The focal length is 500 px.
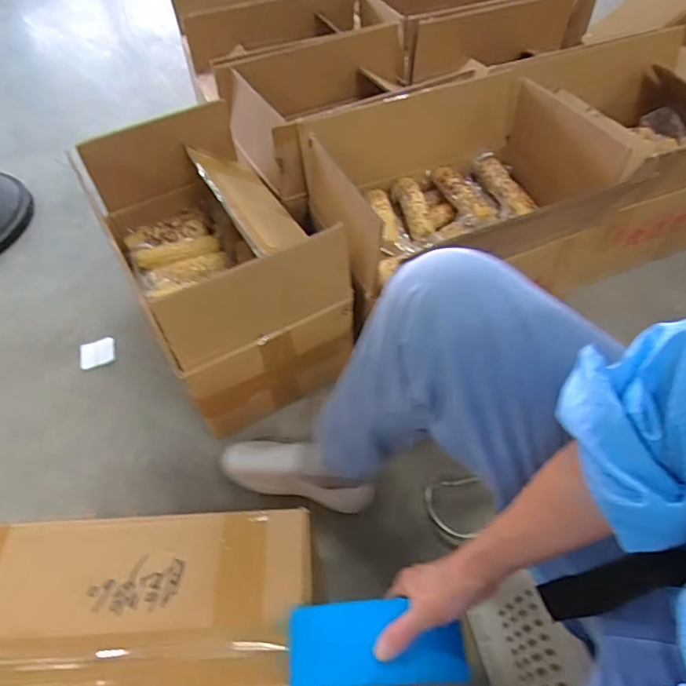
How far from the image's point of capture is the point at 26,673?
0.485 metres

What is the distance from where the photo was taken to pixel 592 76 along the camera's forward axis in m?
1.027

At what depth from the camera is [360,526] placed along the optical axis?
0.762 metres

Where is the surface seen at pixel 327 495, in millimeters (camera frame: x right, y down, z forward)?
(-24, 238, 778)

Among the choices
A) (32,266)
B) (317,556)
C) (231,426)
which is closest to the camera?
(317,556)

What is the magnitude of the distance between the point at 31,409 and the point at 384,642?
0.786 meters

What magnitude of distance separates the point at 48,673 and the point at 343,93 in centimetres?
124.9

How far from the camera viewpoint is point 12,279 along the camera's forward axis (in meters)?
1.151

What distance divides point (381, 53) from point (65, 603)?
122.3 centimetres

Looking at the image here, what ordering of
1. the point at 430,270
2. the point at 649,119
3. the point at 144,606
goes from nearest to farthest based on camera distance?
the point at 430,270 → the point at 144,606 → the point at 649,119

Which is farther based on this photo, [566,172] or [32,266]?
[32,266]

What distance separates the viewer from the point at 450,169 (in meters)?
1.003

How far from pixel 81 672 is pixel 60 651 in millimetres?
32

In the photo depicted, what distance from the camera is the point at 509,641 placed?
597 mm

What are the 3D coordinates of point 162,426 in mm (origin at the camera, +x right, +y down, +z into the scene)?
(-320, 148, 881)

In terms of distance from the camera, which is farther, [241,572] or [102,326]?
[102,326]

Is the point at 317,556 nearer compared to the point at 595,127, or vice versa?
the point at 317,556

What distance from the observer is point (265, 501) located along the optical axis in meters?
0.792

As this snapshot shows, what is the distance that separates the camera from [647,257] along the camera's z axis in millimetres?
1065

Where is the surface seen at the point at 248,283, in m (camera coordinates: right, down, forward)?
(-0.124, -0.078, 0.653)

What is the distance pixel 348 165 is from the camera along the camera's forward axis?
103.3 centimetres

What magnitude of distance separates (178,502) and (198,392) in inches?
8.02

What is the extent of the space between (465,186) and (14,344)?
0.952 m
